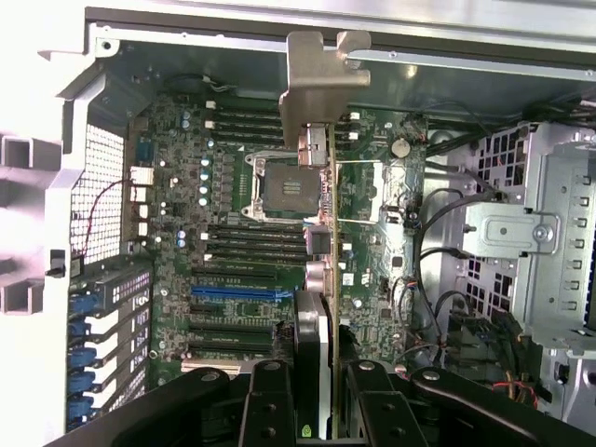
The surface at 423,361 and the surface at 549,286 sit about 152 mm from each other.
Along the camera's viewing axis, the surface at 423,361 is 405 mm out.
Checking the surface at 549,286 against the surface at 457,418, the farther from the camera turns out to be the surface at 549,286.
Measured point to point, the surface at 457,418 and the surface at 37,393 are 481 mm apart.
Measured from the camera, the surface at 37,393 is 411 mm away.
